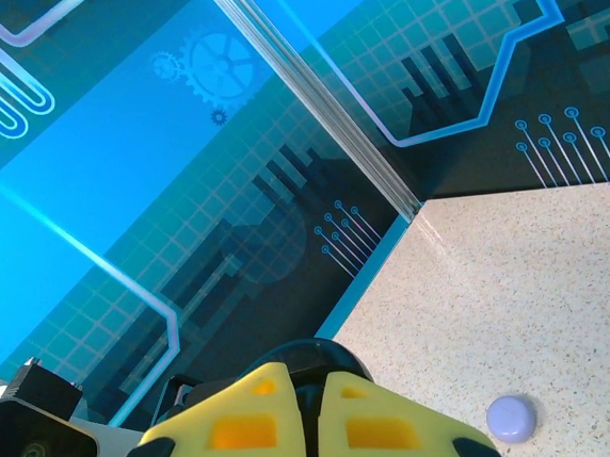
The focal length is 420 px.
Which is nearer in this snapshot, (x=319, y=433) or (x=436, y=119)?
(x=319, y=433)

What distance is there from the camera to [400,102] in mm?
746

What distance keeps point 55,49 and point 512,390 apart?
0.808 metres

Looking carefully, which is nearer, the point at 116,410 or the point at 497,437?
the point at 497,437

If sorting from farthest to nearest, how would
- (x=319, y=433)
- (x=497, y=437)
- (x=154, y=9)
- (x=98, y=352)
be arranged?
(x=154, y=9) > (x=98, y=352) > (x=497, y=437) > (x=319, y=433)

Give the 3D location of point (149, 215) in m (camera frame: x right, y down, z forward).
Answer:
(-0.267, -0.022, 0.720)

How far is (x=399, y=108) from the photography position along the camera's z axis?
2.485ft

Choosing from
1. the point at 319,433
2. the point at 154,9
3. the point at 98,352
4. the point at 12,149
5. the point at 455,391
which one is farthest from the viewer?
the point at 154,9

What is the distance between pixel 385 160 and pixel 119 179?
531mm

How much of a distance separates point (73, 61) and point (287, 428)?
2.514 ft

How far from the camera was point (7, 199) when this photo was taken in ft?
2.056

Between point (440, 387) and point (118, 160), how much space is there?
1.996ft

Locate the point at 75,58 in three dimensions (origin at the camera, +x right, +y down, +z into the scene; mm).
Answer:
(-367, -273, 668)

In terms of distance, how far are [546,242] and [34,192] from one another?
0.771m

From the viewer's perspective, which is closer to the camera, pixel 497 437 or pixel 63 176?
pixel 497 437

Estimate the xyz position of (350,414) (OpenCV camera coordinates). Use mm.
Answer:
(8, 31, 69)

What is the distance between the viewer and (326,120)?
867mm

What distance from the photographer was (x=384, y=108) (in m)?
0.782

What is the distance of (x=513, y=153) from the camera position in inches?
26.38

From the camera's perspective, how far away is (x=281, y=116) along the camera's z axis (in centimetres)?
83.4

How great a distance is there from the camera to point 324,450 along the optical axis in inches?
2.34

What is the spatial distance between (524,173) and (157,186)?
2.033 ft

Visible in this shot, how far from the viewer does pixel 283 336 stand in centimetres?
83.1
